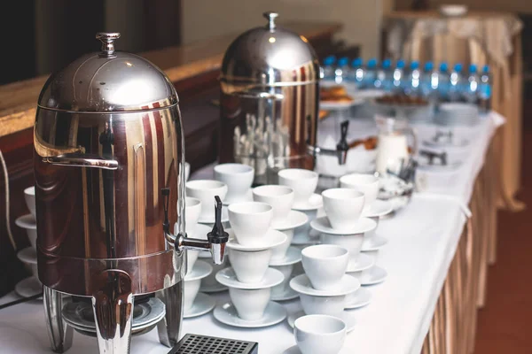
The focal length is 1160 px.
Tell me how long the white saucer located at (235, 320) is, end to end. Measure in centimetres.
15.1 centimetres, roughly.

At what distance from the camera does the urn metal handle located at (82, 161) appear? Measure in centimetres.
210.9 centimetres, roughly.

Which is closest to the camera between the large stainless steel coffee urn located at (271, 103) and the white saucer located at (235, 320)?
The white saucer sits closer.

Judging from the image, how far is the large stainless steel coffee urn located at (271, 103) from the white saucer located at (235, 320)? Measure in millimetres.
About 721 millimetres apart.

